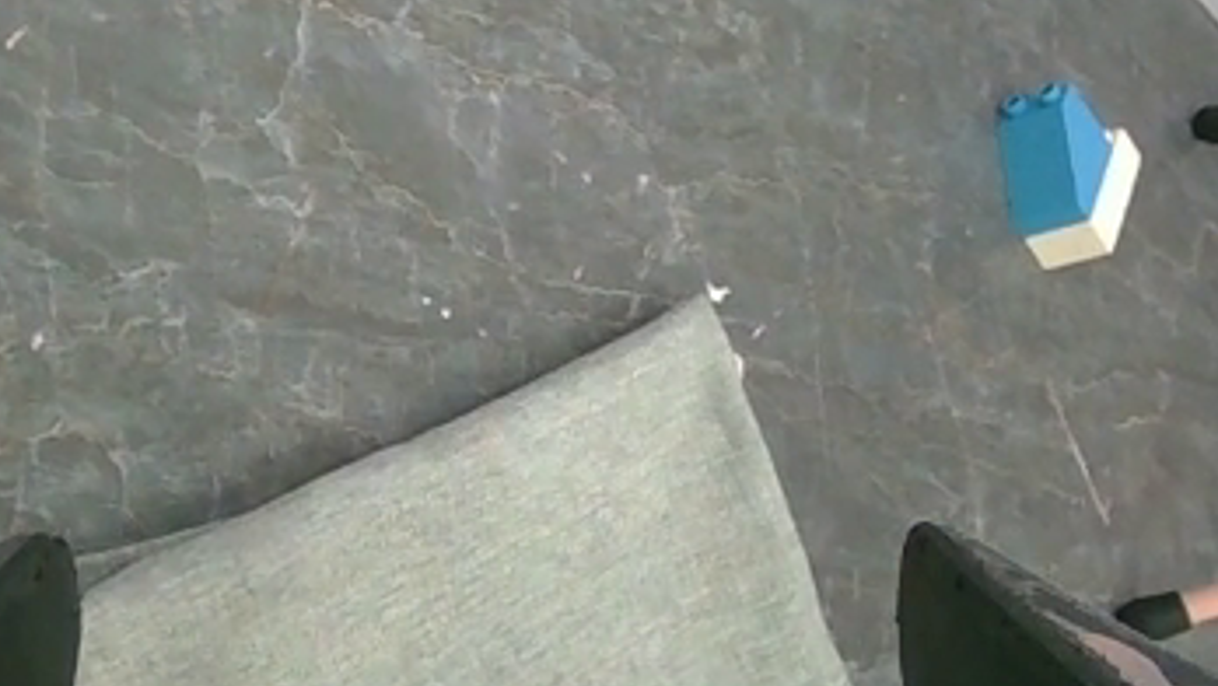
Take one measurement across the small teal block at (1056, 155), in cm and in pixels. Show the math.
True span ≈ 5.7 cm
Edges: (1046, 90), (1068, 224)
Apparent span = sqrt((1068 - 1046)^2 + (224 - 90)^2) = 136 px
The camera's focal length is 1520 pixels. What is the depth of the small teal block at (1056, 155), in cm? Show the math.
Distance = focal length * true span / apparent span = 1520 * 5.7 / 136 = 63.7 cm
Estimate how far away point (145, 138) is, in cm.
37.1
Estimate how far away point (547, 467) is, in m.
0.427
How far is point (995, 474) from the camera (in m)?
0.598
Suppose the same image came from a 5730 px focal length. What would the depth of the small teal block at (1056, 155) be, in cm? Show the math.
Distance = focal length * true span / apparent span = 5730 * 5.7 / 136 = 240.2 cm
